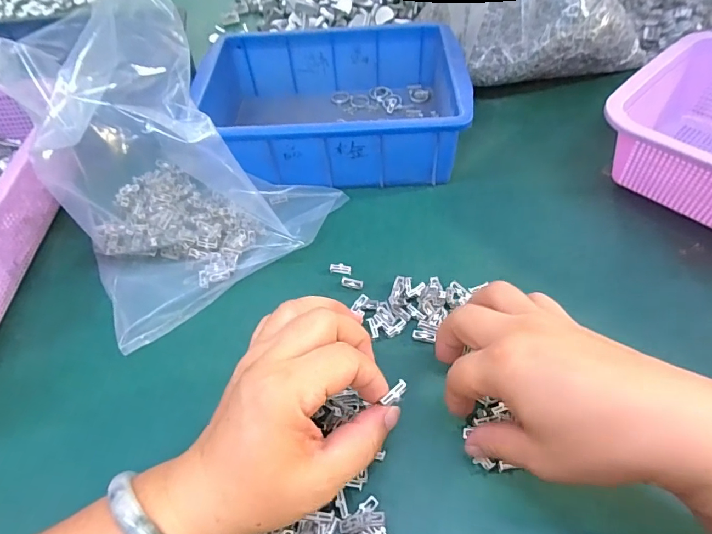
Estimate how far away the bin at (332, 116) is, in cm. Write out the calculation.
Edge pixels: (191, 96), (472, 86)
Physical size ≈ 27.5 cm
Size in pixels = √((472 - 191)² + (96 - 86)²) = 281 px
Focal length ≈ 430 px
Distance from the camera = focal length × physical size / size in pixels = 430 × 27.5 / 281 = 42.1 cm
